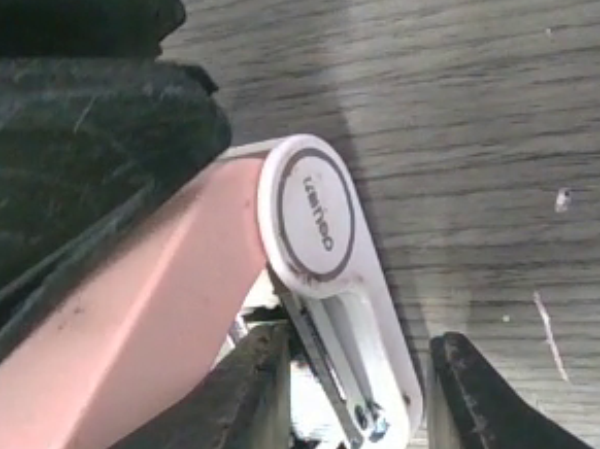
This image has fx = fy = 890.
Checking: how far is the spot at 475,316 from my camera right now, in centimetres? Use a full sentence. From the lens, the spot at 475,316 is about 14.9 centimetres away.
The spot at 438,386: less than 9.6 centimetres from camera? no
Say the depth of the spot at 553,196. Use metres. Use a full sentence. From the lens, the spot at 553,196 is about 0.134 metres away.
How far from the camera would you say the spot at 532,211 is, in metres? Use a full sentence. From the viewpoint of this photo, the spot at 532,211 is 0.137 metres away.
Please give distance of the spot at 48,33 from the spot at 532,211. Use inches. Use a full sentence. distance from the spot at 48,33 to the spot at 532,211 is roughly 3.0 inches
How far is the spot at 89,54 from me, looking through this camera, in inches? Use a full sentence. From the lens, the spot at 89,54 is about 5.0 inches away.
